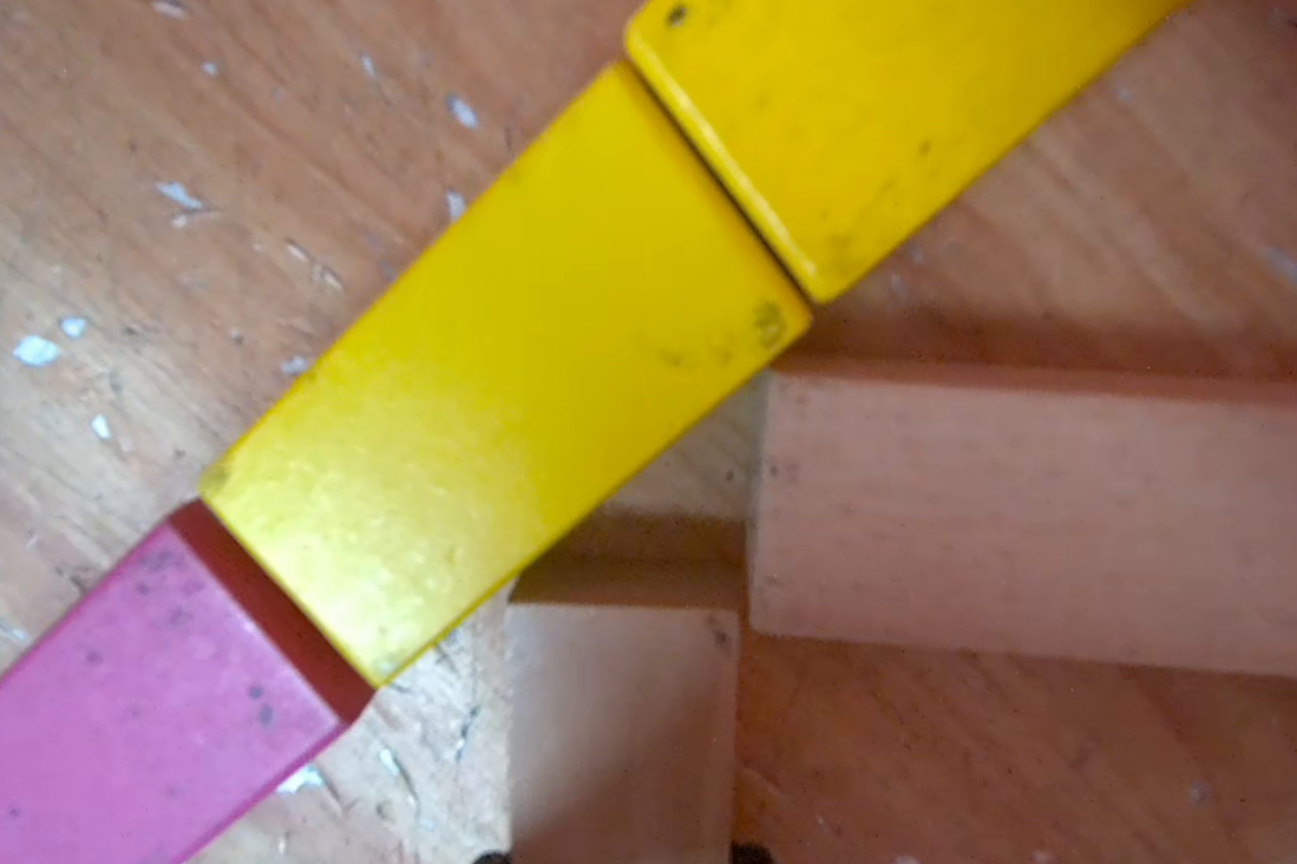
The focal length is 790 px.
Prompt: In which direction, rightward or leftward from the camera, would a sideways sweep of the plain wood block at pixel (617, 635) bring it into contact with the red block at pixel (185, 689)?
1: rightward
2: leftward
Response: 2: leftward

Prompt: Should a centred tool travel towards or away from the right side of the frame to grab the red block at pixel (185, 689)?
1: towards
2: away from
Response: 2: away from

